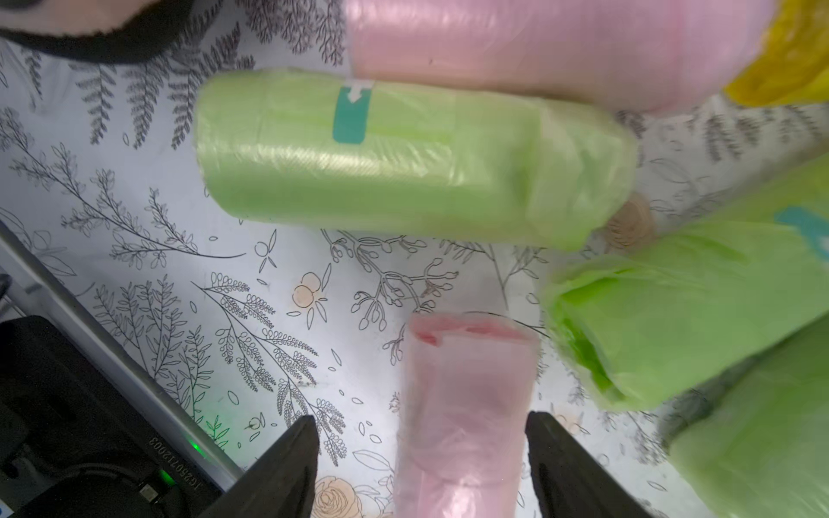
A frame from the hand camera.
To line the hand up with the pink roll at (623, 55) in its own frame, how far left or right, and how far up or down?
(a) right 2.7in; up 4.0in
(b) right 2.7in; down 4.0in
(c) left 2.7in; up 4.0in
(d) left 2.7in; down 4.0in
a

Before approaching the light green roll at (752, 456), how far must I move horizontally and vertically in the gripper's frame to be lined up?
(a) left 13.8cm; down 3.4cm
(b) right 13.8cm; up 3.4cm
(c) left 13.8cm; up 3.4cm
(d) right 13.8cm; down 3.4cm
d

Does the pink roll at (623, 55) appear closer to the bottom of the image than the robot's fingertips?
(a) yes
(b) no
b

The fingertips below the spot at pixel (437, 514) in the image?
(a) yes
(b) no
b

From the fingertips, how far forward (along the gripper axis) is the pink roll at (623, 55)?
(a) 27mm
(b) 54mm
b

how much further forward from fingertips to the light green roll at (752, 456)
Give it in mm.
11mm

